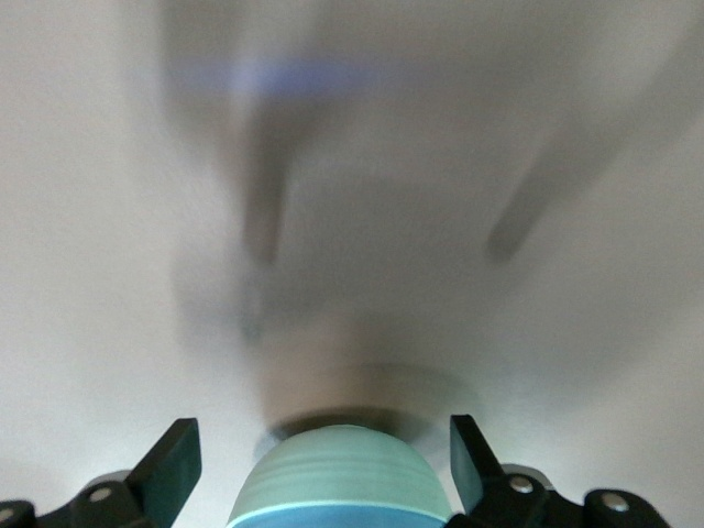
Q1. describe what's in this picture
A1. A rounded pale green and blue object, possibly a bowl, sits between two black gripper fingers over a plain whitish surface with blurry shadows.

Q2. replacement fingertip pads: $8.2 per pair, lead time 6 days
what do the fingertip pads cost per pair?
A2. $8.2

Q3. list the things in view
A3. rounded green-blue object, two black gripper fingers, screws, whitish surface

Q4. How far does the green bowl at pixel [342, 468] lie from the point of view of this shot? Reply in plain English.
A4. The camera depth at the green bowl at pixel [342, 468] is 17.6 cm.

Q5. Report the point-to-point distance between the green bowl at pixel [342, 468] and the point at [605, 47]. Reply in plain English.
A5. The vector from the green bowl at pixel [342, 468] to the point at [605, 47] has a length of 17.3 cm.

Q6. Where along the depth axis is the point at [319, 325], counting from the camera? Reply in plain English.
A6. The z-distance from the camera to the point at [319, 325] is 19.8 cm.

